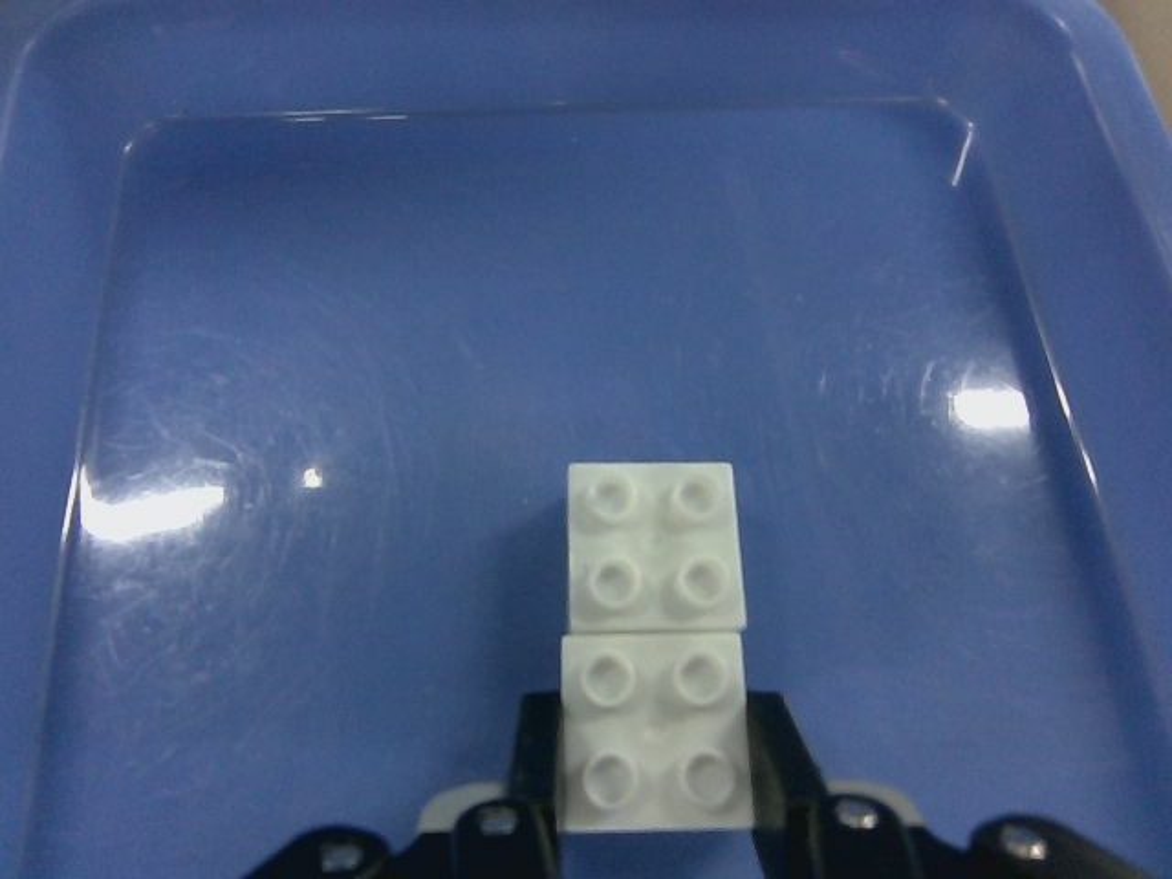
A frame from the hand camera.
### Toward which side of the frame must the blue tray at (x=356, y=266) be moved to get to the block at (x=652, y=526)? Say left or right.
right

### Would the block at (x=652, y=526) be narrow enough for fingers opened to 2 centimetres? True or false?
False.

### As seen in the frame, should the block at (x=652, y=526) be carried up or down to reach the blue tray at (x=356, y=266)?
up

